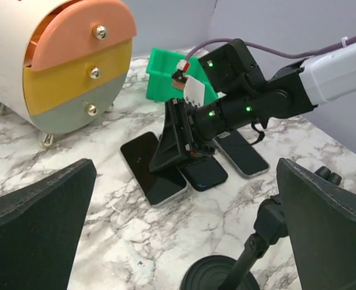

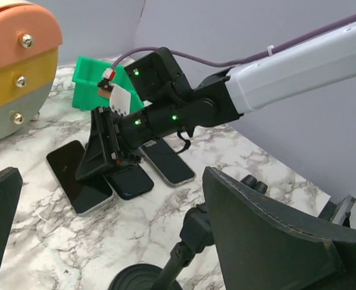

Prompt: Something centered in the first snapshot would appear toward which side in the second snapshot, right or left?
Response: Left.

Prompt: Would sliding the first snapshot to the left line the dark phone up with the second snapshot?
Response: Yes.

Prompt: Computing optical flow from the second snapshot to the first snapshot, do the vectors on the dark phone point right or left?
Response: Right.

